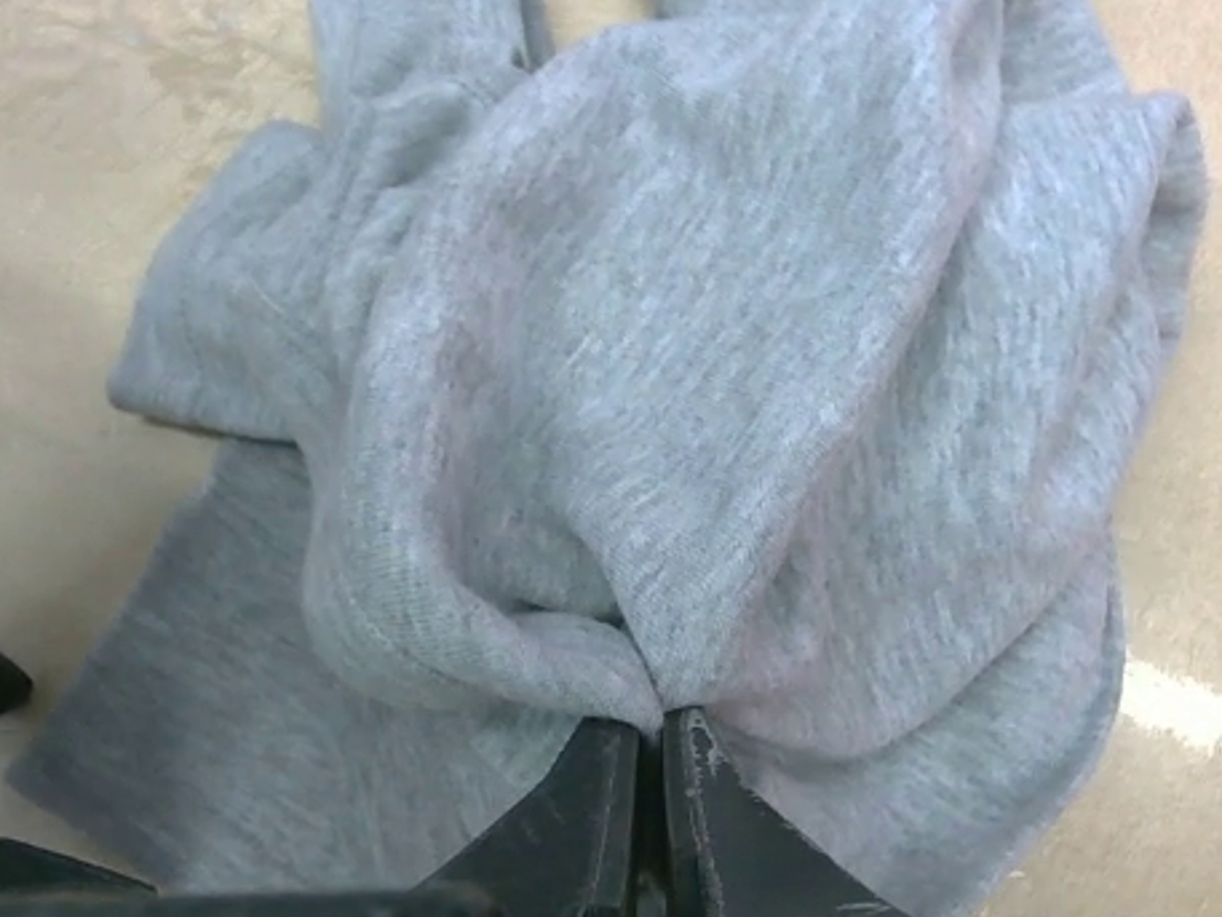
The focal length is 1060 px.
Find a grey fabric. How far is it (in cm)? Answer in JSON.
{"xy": [704, 359], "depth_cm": 15.9}
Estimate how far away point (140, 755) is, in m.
0.22
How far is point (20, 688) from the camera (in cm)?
22.2
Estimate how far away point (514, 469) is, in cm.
15.9
